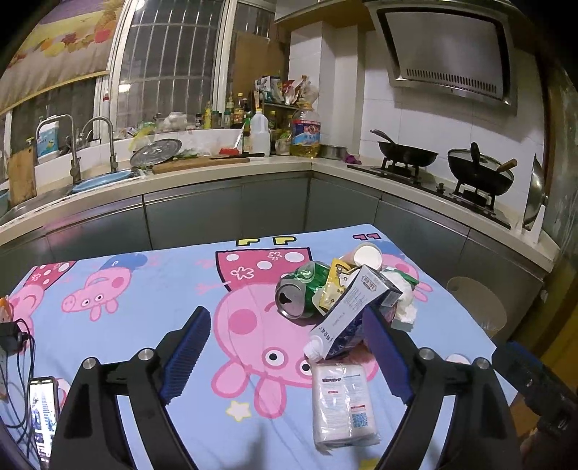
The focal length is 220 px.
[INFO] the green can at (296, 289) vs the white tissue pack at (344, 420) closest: the white tissue pack
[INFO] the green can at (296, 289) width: 5.5 centimeters
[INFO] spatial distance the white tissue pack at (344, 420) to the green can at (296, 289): 18.6 centimeters
